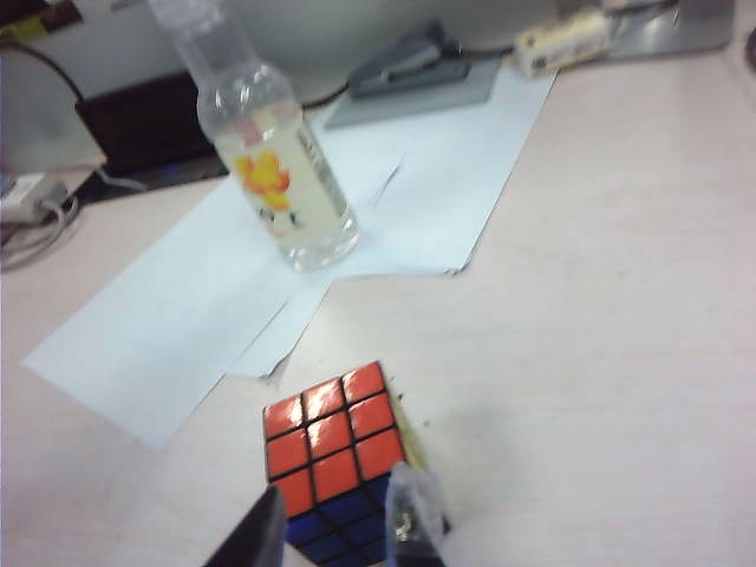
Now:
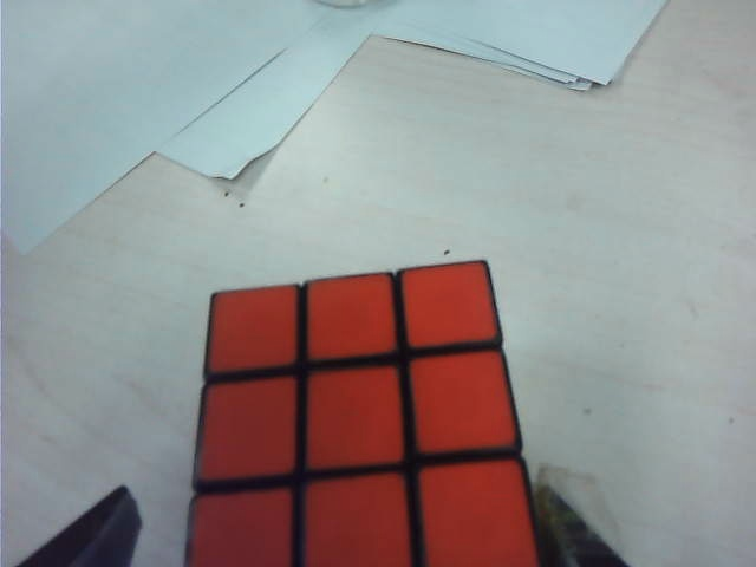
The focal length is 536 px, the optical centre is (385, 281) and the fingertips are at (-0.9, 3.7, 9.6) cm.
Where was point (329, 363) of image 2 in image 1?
[316, 418]
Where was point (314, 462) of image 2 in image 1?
[315, 455]
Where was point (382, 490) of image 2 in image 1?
[343, 456]
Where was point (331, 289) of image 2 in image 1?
[314, 391]
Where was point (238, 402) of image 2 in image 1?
[280, 444]
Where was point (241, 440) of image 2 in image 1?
[284, 457]
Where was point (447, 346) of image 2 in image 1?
[363, 397]
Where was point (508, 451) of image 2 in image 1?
[391, 426]
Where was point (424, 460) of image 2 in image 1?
[358, 440]
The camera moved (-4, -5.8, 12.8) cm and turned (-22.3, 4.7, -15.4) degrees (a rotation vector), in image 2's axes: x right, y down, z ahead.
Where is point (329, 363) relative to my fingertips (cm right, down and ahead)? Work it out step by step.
Same point in image 1: (316, 418)
Lens distortion: small
With the camera's turn undone = (316, 418) rotated by (22.3, -4.7, 15.4) degrees = (266, 180)
Shift in y = 180 − 363 = -183 px
Pixels from centre = 180 − 281 = -101 px
Depth = (focal length × move down − pixels from centre × move ahead) / shift = (536 × (-5.8) − (-101) × 12.8) / (-183) = (-3108.8 − (-1292.8)) / (-183) = -1816 / (-183) = 9.9 cm
Right of the camera = (x − centre x) × depth / focal length = (329 − 385) × 9.9 / 536 = -1.0 cm
Down from the camera = (y − centre y) × depth / focal length = (363 − 281) × 9.9 / 536 = 1.5 cm
From the fingertips = (right, down, depth) − fingertips = (-1.0, 1.5, 9.9) − (-0.9, 3.7, 9.6) = (-0.1, -2.2, 0.3) cm
Between the fingers? maybe
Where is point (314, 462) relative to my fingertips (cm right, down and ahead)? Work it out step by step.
Same point in image 1: (315, 455)
Lens distortion: small
With the camera's turn undone = (315, 455) rotated by (22.3, -4.7, 15.4) degrees = (258, 214)
Shift in y = 214 − 462 = -248 px
Pixels from centre = 214 − 281 = -67 px
Depth = (focal length × move down − pixels from centre × move ahead) / shift = (536 × (-5.8) − (-67) × 12.8) / (-248) = (-3108.8 − (-857.6)) / (-248) = -2251.2 / (-248) = 9.1 cm
Right of the camera = (x − centre x) × depth / focal length = (314 − 385) × 9.1 / 536 = -1.2 cm
Down from the camera = (y − centre y) × depth / focal length = (462 − 281) × 9.1 / 536 = 3.1 cm
From the fingertips = (right, down, depth) − fingertips = (-1.2, 3.1, 9.1) − (-0.9, 3.7, 9.6) = (-0.3, -0.6, -0.5) cm
Between the fingers? yes
